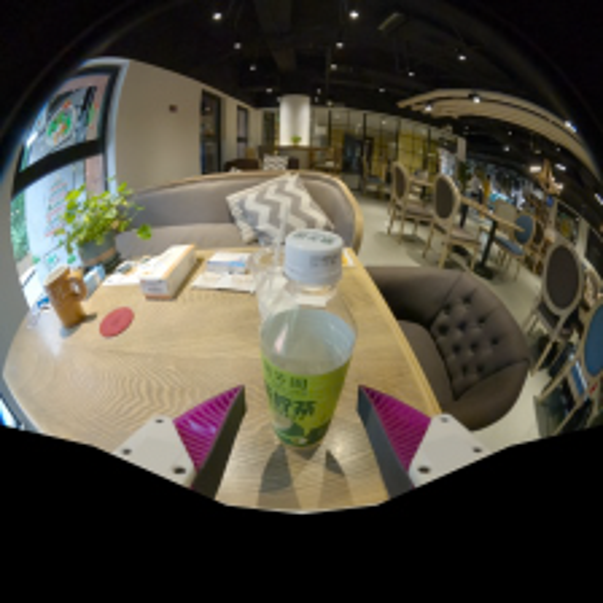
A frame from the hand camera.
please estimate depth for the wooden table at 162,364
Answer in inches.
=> 11.7
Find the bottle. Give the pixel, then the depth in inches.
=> 308,351, 5.1 inches
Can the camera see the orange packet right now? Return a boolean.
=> false
